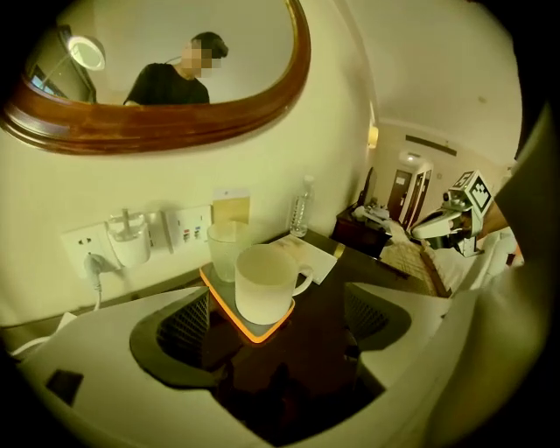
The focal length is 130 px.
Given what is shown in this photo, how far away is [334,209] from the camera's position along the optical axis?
1016mm

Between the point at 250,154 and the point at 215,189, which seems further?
the point at 250,154

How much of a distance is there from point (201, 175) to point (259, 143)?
16.2 centimetres

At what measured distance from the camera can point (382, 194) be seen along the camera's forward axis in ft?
9.828

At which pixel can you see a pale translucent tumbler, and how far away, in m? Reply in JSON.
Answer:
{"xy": [227, 249], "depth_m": 0.198}

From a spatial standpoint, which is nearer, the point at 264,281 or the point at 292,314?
the point at 264,281

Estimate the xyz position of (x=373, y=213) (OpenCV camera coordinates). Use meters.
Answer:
(0.878, -0.078, 1.029)

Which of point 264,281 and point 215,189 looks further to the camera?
point 215,189

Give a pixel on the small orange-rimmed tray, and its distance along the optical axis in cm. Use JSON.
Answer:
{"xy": [252, 337], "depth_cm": 14.7}

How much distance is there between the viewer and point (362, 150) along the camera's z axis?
4.450 feet

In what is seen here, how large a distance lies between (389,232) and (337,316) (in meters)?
1.066

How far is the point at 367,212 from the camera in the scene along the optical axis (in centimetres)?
103.1

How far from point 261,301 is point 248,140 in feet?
1.036

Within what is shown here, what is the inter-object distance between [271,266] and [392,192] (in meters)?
4.532

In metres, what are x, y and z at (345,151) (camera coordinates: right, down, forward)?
(0.499, -0.508, 0.816)

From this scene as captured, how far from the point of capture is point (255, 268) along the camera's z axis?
154 mm

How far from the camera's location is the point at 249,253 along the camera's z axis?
17.5cm

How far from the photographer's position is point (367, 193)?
1.136m

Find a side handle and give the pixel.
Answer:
(309, 280)

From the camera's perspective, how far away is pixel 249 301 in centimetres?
14.8
